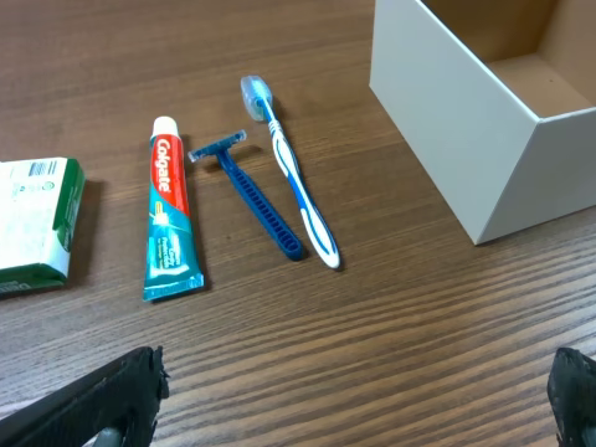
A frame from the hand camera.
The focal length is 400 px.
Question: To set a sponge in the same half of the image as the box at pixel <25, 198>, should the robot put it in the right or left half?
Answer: left

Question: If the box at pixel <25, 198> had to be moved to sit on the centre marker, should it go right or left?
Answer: right

